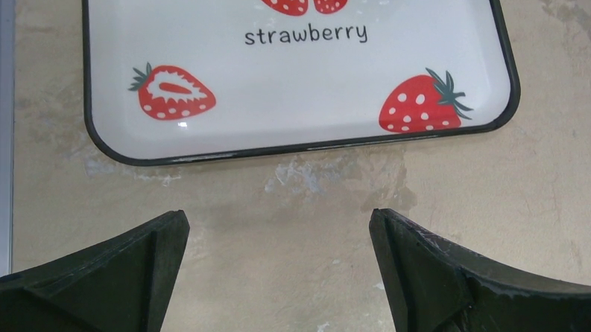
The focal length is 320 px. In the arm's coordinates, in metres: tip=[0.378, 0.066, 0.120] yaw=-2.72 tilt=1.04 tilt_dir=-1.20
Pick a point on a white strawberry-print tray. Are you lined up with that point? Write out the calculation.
White strawberry-print tray: pixel (240, 68)
Going straight down, the gripper lands at: (274, 222)
Error right in the image ≈ -0.030 m
Error up in the image ≈ 0.125 m
Image right, in the arm's axes = (cos(yaw), sin(yaw)) = (cos(-2.72), sin(-2.72)) = (-0.912, -0.409)
Image up, in the arm's axes = (-sin(yaw), cos(yaw)) = (0.409, -0.912)
Move = error right · image right + error up · image up = -0.030 · (-0.912, -0.409) + 0.125 · (0.409, -0.912) = (0.078, -0.102) m
Target = tip + move = (0.378, 0.066) + (0.078, -0.102) = (0.456, -0.036) m
Length of the move = √(0.078² + (-0.102)²) = 0.128 m
Lined up (within 0.02 m)? 0.128 ≥ 0.02, so no
